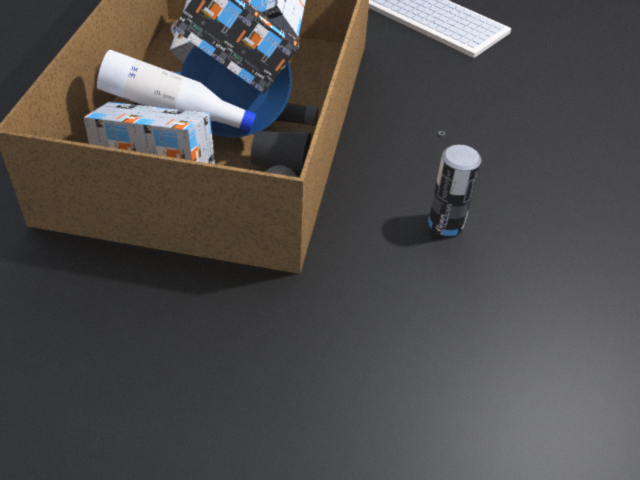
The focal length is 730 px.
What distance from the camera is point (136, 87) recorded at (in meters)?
1.055

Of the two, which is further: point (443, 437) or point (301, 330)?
point (301, 330)

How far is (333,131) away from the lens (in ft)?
3.662

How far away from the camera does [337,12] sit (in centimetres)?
136.7

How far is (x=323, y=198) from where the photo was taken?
3.638 ft

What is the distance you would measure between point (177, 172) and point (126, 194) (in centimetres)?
9.2

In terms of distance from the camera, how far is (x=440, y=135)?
1222 mm

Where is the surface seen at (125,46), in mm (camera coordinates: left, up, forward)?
(338, 336, 1263)

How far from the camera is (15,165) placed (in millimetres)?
957

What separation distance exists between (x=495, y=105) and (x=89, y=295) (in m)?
0.768

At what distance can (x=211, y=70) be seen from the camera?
115.1cm

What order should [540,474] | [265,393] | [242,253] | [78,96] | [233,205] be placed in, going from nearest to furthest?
1. [540,474]
2. [265,393]
3. [233,205]
4. [242,253]
5. [78,96]

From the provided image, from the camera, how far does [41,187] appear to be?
978 millimetres

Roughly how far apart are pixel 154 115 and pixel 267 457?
50.2cm

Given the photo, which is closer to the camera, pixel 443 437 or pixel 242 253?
pixel 443 437

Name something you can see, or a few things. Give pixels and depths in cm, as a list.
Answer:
- cup [280,150]: 108.6 cm
- bottle [166,90]: 105.9 cm

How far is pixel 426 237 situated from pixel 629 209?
329 mm

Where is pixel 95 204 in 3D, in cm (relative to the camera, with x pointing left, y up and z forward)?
(30.3, 4.8, 98.1)
